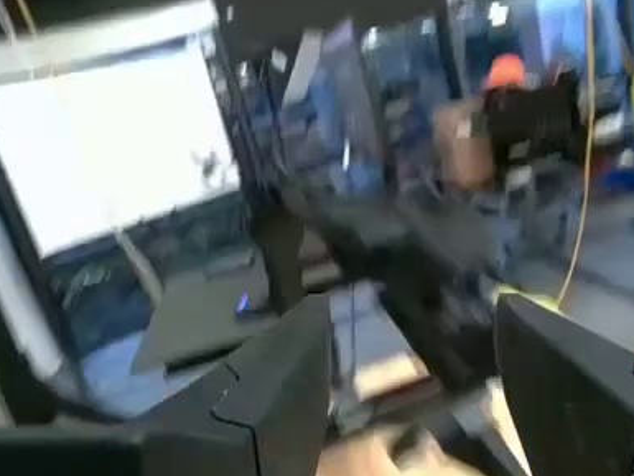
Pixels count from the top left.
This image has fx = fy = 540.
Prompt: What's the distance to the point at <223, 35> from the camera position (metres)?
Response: 3.418 metres.

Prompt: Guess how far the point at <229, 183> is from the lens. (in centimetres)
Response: 339.3 centimetres.

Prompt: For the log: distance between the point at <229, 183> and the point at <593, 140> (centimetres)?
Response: 211.8 centimetres.

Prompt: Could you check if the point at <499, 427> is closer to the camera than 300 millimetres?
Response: Nope.

